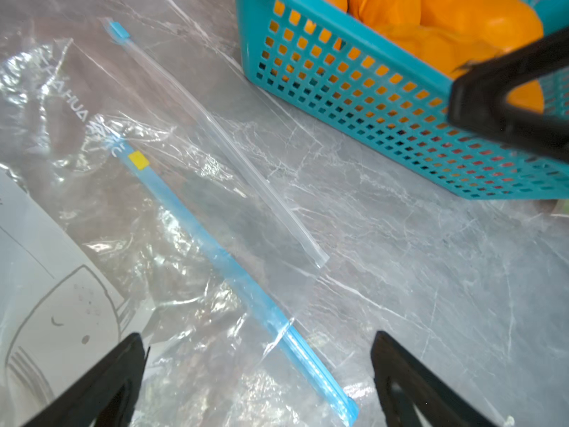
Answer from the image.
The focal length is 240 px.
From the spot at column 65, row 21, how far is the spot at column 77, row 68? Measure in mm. approximately 44 mm
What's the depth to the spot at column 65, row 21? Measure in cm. approximately 17.6 cm
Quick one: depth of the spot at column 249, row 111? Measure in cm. approximately 21.7 cm
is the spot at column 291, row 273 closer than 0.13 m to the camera no
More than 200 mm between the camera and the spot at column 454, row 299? yes
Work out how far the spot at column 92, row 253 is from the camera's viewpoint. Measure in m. approximately 0.150 m
